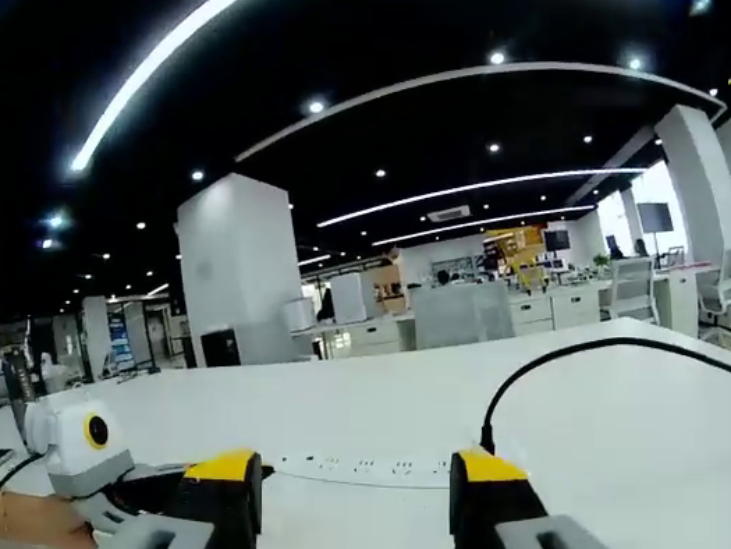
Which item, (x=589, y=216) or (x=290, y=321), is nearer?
(x=290, y=321)

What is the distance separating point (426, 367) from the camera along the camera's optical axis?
0.64m

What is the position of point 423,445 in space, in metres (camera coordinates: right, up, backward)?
(0.069, -0.192, -0.290)

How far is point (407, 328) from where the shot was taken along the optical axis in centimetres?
229.4

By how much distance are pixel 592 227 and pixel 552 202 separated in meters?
1.17

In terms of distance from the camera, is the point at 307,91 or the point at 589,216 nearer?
the point at 307,91

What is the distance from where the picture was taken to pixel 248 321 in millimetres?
2619

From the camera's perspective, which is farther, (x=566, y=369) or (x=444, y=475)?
(x=566, y=369)

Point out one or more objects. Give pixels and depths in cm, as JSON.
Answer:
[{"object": "white column", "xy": [240, 273], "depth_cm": 267.7}, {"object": "connector", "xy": [486, 441], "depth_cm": 21.6}, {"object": "strip", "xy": [362, 467], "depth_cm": 26.1}]

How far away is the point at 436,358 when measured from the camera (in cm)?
70.4

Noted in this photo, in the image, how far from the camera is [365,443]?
1.045 feet

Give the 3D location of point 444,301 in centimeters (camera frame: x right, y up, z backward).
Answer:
(35.8, -11.8, -129.1)

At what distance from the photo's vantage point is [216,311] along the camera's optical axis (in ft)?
9.08

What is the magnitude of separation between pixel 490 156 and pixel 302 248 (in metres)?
3.59

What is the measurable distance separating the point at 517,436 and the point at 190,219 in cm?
357.9

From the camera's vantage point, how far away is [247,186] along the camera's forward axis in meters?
2.96

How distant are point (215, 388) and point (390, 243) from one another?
4967 millimetres

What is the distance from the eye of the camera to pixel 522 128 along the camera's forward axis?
10.538 feet
